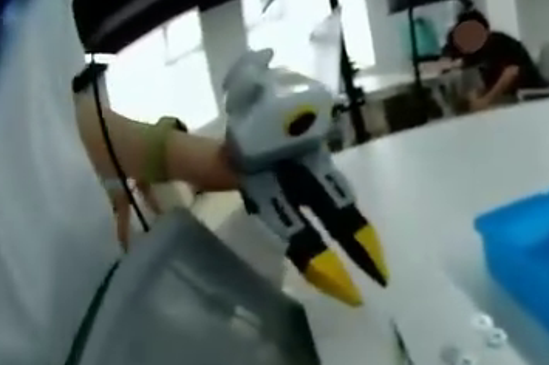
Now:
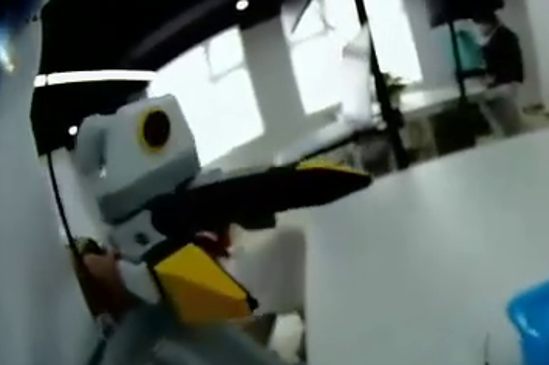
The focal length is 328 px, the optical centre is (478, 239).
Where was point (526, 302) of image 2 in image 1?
[487, 219]
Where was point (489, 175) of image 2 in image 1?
[447, 145]
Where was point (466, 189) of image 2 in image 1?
[427, 156]
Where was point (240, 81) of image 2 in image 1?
[197, 64]
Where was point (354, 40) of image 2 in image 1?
[323, 24]
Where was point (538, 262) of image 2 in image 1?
[494, 206]
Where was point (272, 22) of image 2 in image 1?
[231, 5]
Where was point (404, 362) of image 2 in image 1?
hidden
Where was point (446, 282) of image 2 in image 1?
[416, 223]
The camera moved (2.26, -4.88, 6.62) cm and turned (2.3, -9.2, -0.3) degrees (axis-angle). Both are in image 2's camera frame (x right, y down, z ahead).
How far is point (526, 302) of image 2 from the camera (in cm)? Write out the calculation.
Same point in image 1: (487, 219)
Lens distortion: small
With the camera's turn undone = (487, 219) rotated by (-2.3, 9.2, 0.3) degrees = (540, 232)
Parallax in y = 232 - 302 = -70 px
Pixels from centre = 232 - 239 = -7 px
Depth = (focal length * move down - pixels from centre * move ahead) / parallax = (328 * (-4.88) - (-7) * 6.62) / (-70) = (-1600.64 - (-46.34)) / (-70) = -1554.3 / (-70) = 22.2 cm
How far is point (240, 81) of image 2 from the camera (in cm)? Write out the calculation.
Same point in image 1: (197, 64)
Lens distortion: too large to triangulate
Depth ≈ 289.2 cm
